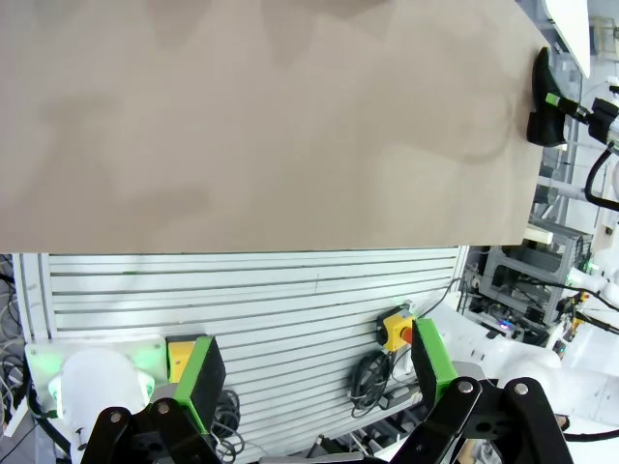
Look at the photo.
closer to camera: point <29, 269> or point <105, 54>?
point <105, 54>

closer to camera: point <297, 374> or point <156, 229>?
point <156, 229>

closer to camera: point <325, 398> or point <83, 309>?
point <83, 309>

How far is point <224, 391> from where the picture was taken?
approx. 626 millimeters

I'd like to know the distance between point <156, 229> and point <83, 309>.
approx. 233 millimeters

